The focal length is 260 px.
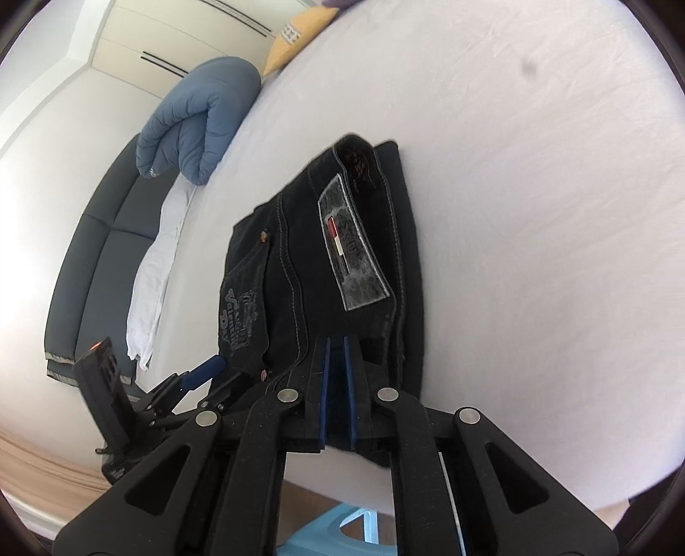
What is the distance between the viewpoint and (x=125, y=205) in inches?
54.22

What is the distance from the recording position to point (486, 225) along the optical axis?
12.0 cm

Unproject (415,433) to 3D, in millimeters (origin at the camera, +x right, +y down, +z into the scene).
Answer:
(21, 40, 62)

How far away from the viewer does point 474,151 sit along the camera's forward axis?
134 mm

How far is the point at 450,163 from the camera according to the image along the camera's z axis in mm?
145

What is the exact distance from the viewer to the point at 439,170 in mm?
151

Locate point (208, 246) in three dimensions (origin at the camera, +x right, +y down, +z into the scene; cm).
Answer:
(-28.9, -8.9, 52.9)

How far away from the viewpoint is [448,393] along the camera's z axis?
112mm

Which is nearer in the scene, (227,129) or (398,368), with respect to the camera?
(398,368)

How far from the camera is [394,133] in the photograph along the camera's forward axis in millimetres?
194

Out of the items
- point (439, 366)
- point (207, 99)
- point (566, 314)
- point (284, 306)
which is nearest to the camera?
point (566, 314)

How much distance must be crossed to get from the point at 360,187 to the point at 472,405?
14.6cm

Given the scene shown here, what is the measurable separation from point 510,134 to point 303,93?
468 mm

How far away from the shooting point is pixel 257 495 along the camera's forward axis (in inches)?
1.63

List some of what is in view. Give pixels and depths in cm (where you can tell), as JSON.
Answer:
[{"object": "jeans", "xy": [342, 265], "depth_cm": 15.4}, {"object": "light blue stool", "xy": [338, 530]}, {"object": "dark sofa", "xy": [99, 256]}]

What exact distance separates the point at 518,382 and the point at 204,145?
3.905ft

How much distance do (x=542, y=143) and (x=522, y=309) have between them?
0.319 feet

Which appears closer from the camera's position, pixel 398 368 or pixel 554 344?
pixel 554 344
